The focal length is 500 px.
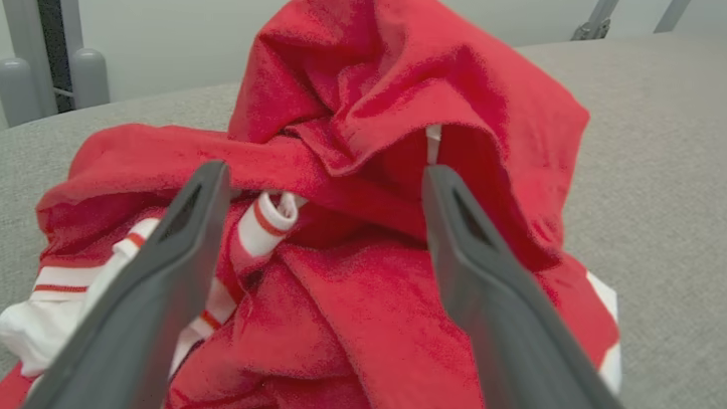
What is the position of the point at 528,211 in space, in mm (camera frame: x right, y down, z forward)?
(47, 2, 145)

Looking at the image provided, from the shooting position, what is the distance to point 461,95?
0.497 ft

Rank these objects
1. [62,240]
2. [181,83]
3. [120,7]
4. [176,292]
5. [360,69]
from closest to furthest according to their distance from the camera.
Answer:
[176,292]
[360,69]
[62,240]
[120,7]
[181,83]

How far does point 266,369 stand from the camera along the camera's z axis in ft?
0.484

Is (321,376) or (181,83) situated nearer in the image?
(321,376)

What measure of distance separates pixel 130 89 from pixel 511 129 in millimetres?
610

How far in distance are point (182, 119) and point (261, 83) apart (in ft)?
0.554

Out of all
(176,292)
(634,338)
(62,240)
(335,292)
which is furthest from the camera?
(634,338)

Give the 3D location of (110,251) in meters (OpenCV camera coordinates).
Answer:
(-0.108, 0.020, 0.205)

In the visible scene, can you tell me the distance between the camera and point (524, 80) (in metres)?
0.155

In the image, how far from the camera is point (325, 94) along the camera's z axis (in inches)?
6.93

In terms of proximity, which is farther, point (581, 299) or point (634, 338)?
point (634, 338)

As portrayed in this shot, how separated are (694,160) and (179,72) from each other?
1.931 feet

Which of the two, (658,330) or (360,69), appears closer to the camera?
(360,69)

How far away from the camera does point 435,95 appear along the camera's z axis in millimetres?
142

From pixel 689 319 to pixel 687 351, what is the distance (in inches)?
0.88

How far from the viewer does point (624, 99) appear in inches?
17.79

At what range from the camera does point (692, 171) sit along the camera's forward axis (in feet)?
1.225

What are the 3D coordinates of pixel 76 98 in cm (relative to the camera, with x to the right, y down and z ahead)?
(-36.1, -13.1, 58.3)

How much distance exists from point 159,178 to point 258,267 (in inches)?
1.98

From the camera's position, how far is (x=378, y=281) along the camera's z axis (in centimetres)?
15.0

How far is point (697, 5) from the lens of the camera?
0.932 m

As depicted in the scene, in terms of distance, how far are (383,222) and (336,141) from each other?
0.031 meters
